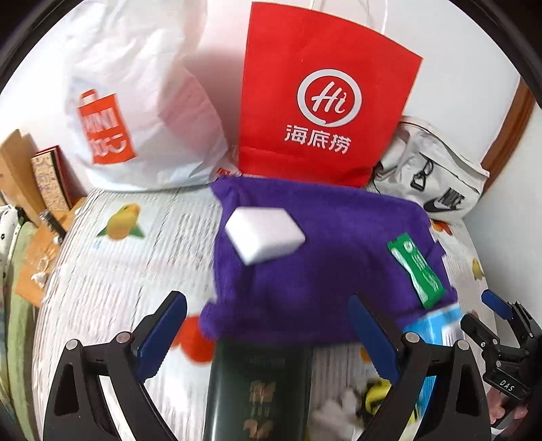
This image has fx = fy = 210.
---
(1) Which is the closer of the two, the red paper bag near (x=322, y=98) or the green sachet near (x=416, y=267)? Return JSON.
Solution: {"result": "red paper bag"}
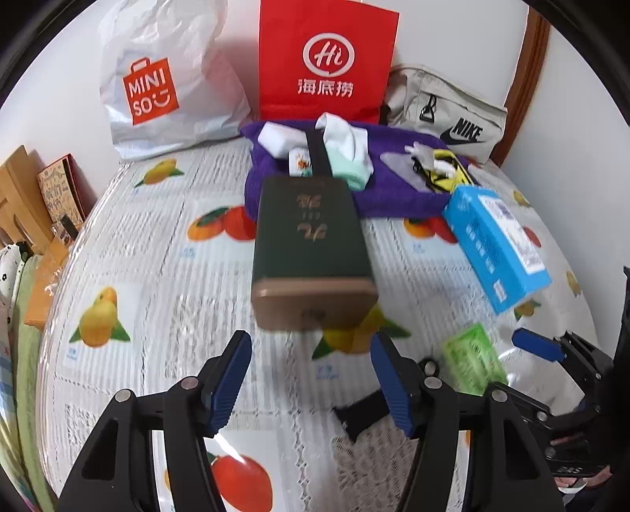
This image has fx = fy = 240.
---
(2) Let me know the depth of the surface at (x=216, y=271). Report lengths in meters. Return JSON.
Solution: {"result_m": 0.210}
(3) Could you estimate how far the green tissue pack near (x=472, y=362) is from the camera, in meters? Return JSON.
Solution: {"result_m": 0.154}
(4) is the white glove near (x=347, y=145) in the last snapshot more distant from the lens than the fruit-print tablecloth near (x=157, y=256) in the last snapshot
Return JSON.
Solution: {"result": true}
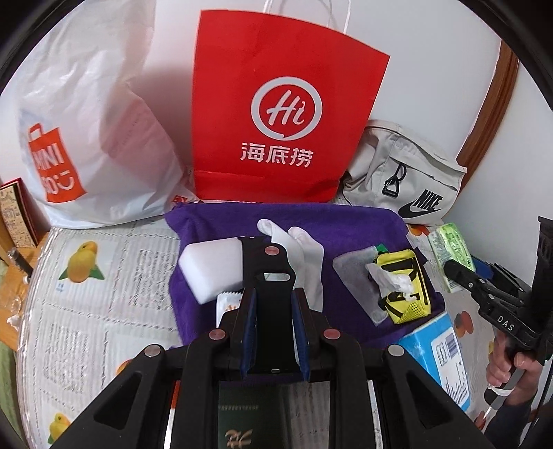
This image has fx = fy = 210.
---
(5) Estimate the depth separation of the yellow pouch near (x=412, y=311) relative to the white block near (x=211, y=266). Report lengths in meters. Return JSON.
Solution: {"result_m": 0.041}
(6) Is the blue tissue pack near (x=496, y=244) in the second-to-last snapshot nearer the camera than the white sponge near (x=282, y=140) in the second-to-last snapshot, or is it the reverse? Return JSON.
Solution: {"result": "blue tissue pack"}
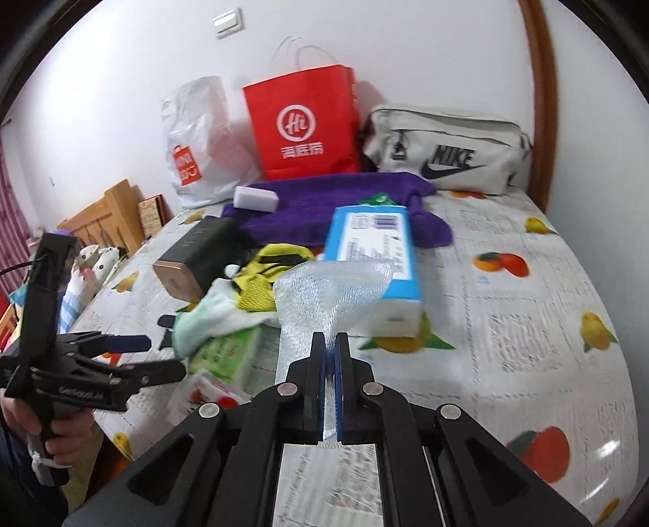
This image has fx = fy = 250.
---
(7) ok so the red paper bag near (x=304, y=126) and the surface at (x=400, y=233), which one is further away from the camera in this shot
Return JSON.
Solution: {"result": "red paper bag near (x=304, y=126)"}
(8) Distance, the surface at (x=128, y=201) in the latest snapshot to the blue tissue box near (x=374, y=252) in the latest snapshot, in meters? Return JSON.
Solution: {"result_m": 1.081}
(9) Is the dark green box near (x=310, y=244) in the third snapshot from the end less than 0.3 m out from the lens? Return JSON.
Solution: {"result": true}
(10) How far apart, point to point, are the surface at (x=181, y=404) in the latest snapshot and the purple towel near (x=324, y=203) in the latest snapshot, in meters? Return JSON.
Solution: {"result_m": 0.402}
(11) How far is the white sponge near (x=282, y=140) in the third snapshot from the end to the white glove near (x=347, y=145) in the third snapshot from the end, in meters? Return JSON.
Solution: {"result_m": 0.080}
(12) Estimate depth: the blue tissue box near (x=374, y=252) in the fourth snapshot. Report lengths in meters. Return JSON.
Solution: {"result_m": 0.230}
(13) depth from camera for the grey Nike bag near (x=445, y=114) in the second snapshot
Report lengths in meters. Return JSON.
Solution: {"result_m": 0.355}
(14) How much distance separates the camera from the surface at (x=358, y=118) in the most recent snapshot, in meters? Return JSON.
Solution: {"result_m": 0.500}
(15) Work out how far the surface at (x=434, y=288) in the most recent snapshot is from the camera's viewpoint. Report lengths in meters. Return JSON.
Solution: {"result_m": 0.261}
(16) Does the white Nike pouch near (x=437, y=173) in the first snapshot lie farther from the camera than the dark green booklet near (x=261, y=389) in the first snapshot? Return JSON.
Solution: {"result": true}
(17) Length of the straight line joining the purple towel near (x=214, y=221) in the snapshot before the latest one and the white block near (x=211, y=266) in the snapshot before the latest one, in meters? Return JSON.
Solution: {"result_m": 0.090}
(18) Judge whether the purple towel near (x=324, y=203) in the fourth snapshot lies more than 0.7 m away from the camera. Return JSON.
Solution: {"result": false}
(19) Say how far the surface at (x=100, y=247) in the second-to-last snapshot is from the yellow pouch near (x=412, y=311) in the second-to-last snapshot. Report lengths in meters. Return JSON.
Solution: {"result_m": 0.424}
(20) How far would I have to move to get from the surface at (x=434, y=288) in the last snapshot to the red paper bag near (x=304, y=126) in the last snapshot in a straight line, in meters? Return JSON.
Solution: {"result_m": 0.422}
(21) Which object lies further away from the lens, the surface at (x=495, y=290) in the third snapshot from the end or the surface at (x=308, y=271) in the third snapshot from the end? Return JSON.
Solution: {"result": "surface at (x=495, y=290) in the third snapshot from the end"}
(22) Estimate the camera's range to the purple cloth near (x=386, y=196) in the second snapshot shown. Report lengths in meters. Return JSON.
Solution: {"result_m": 0.243}
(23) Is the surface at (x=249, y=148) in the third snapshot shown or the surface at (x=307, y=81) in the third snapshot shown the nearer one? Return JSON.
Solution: {"result": "surface at (x=307, y=81) in the third snapshot shown"}
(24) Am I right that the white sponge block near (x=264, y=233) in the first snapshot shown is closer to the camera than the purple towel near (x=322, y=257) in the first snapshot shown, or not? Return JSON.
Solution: {"result": true}
